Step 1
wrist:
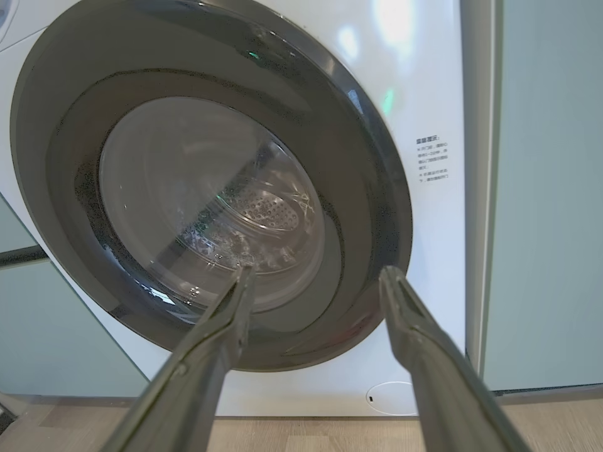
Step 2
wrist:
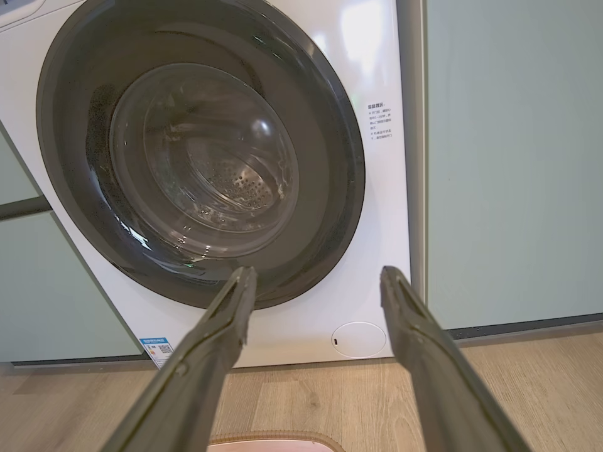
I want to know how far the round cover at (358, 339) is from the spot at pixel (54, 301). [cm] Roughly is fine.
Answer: Around 67 cm, point to point.
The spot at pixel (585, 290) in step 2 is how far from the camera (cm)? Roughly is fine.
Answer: Depth: 56 cm.
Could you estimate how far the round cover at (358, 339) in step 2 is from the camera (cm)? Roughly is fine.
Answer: Around 64 cm.
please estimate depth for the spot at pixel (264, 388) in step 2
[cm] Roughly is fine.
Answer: About 69 cm.
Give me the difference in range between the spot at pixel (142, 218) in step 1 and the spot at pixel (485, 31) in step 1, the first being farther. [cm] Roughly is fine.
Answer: By about 17 cm.
